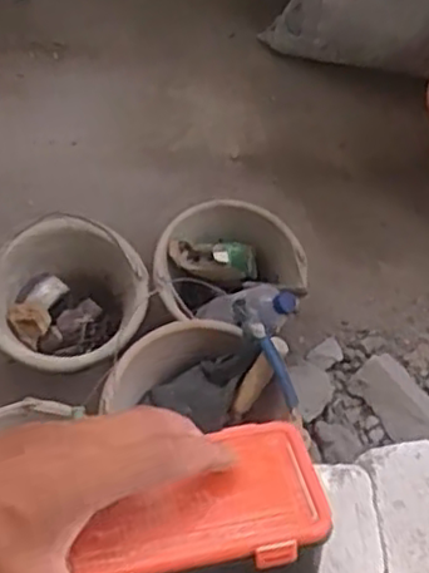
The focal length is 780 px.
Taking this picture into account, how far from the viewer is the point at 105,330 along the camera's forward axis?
132.7 centimetres

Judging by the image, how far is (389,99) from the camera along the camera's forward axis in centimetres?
153.5

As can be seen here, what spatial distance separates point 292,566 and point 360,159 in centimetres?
121.8

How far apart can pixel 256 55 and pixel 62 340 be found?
0.73 metres

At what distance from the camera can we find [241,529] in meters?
0.40

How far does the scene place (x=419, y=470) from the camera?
50.2 cm

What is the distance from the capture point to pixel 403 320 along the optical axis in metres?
1.39

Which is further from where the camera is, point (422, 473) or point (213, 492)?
point (422, 473)

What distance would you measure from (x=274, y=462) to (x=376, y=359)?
92.2 cm

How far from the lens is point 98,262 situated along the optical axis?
55.23 inches

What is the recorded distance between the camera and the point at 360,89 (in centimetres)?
155.7

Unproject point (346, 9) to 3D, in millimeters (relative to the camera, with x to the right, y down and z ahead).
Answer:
(255, -535, 1443)

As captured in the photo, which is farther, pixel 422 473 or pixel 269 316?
pixel 269 316

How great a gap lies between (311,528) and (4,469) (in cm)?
15.2

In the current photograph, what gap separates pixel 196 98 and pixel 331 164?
1.061 feet

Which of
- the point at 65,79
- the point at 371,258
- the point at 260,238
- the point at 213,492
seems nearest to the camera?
the point at 213,492

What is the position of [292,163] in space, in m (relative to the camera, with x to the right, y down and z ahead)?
(0.159, -0.250, 1.550)

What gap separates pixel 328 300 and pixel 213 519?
1.05 meters

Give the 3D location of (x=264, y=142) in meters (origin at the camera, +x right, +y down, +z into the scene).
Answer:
(0.101, -0.297, 1.564)

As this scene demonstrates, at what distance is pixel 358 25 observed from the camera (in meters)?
1.46

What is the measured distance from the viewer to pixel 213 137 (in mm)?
1573

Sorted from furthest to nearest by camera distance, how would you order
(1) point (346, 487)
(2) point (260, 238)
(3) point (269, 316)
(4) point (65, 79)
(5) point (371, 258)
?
(4) point (65, 79)
(5) point (371, 258)
(2) point (260, 238)
(3) point (269, 316)
(1) point (346, 487)
